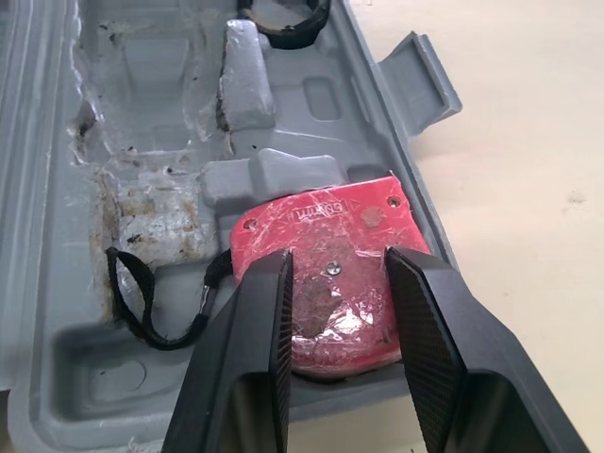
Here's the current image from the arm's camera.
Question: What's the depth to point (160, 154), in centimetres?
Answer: 13.9 cm

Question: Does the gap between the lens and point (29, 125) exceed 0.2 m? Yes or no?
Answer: no

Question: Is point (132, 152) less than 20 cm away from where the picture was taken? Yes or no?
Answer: yes

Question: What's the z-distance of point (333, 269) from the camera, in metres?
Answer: 0.105 m

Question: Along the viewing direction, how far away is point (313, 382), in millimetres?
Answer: 99 mm

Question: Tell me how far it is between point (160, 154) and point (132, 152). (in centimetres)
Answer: 1.0 cm

